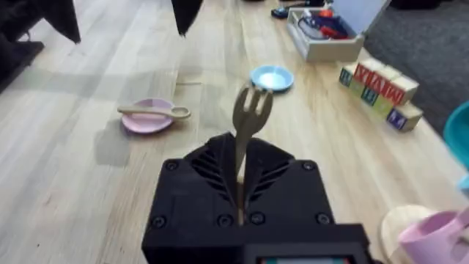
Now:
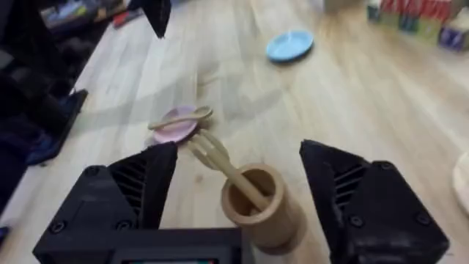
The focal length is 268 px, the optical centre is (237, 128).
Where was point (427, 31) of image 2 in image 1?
[381, 108]
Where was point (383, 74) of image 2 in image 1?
[343, 130]
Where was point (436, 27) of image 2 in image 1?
[389, 107]
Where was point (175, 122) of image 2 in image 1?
[149, 112]
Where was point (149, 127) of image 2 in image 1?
[119, 110]
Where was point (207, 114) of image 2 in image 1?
[185, 116]
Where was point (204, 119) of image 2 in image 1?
[179, 120]
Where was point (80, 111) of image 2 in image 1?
[30, 64]
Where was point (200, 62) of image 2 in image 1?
[182, 62]
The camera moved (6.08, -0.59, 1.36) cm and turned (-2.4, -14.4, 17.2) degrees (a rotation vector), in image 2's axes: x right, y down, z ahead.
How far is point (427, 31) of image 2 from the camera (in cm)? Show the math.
In image 1: (381, 108)
Lens distortion: small
Corrected for the turn = (381, 108) rotated by (2.4, 14.4, -17.2) degrees = (466, 30)
Disparity in x = 466 − 427 = 39 px
Pixels from centre = 466 − 237 = 229 px
Depth = (focal length × move right − pixels from centre × move ahead) / disparity = (268 × 6.08 − 229 × 1.36) / 39 = (1629.44 − 311.44) / 39 = 1318 / 39 = 33.8 cm
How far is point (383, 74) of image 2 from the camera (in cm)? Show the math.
In image 1: (343, 130)
Lens distortion: small
Corrected for the turn = (343, 130) rotated by (2.4, 14.4, -17.2) degrees = (424, 71)
Disparity in x = 424 − 383 = 41 px
Pixels from centre = 424 − 237 = 187 px
Depth = (focal length × move right − pixels from centre × move ahead) / disparity = (268 × 6.08 − 187 × 1.36) / 41 = (1629.44 − 254.32) / 41 = 1375.12 / 41 = 33.5 cm
